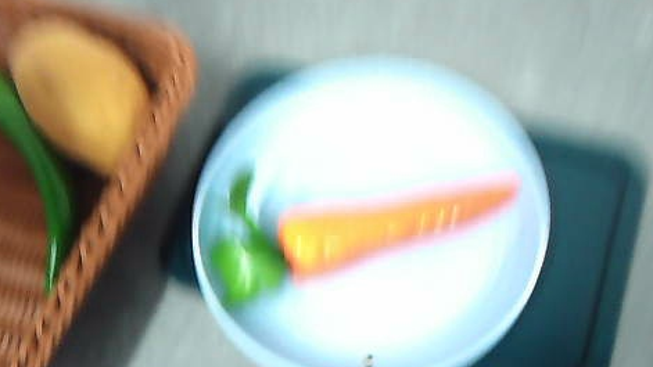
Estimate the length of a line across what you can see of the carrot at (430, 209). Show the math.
Actual size ≈ 13.8 cm
Opposite edges: (282, 247), (517, 188)
Apparent size = √((517 − 282)² + (247 − 188)²) = 242 px
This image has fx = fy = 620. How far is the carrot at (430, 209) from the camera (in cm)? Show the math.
Distance from the camera = focal length × actual size ÷ apparent size = 620 × 13.8 ÷ 242 = 35.4 cm
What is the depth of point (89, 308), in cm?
37.7
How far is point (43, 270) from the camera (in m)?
0.38
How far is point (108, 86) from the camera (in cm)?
35.0
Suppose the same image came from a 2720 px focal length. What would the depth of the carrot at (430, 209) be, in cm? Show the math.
Distance from the camera = focal length × actual size ÷ apparent size = 2720 × 13.8 ÷ 242 = 155.1 cm
